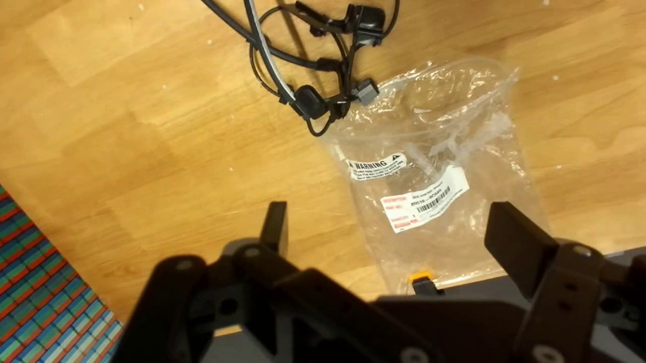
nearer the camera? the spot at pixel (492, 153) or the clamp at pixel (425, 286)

the spot at pixel (492, 153)

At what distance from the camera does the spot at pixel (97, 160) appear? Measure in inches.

roughly 20.8 inches

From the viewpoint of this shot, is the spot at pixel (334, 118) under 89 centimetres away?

yes

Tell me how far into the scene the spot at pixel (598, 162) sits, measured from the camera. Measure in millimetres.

roughly 424 millimetres

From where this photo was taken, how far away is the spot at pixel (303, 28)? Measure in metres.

roughly 0.407 metres

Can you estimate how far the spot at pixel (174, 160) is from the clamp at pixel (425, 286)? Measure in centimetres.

roughly 38.2 centimetres

